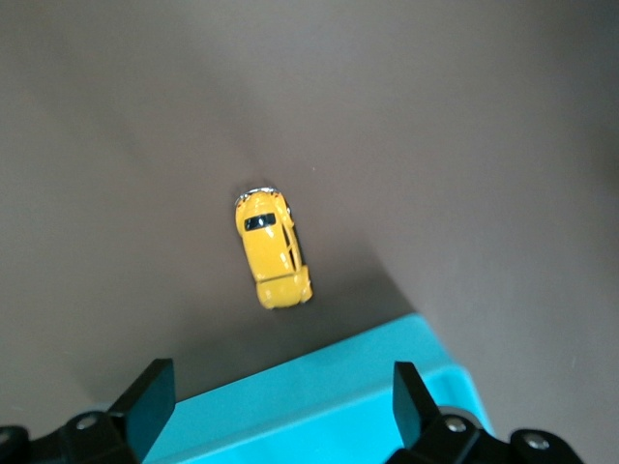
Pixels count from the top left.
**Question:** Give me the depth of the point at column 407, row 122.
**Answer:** 0.309 meters.

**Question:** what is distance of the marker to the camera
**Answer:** No marker in view.

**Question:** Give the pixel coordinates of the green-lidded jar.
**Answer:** No green-lidded jar in this image.

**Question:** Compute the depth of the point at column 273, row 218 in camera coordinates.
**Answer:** 0.308 meters.

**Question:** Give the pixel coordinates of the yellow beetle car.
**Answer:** column 274, row 249

